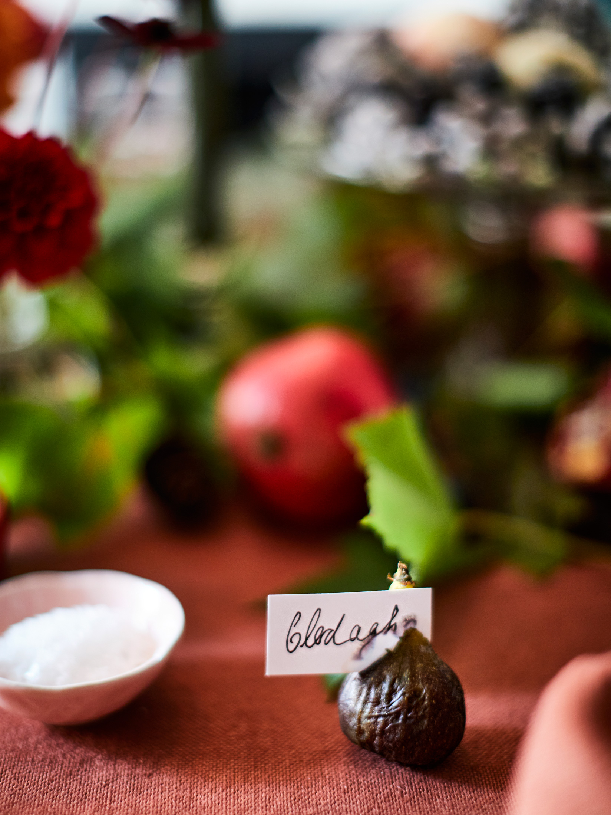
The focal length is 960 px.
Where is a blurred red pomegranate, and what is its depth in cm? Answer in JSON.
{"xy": [302, 421], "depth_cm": 49.1}
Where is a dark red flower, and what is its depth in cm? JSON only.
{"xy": [159, 34], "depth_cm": 39.4}
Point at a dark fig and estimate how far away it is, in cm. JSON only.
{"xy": [405, 705], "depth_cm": 32.3}
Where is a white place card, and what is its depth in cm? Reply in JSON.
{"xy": [340, 627], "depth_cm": 32.7}
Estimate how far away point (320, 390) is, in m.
0.497
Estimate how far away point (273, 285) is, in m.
0.646
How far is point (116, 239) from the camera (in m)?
0.642
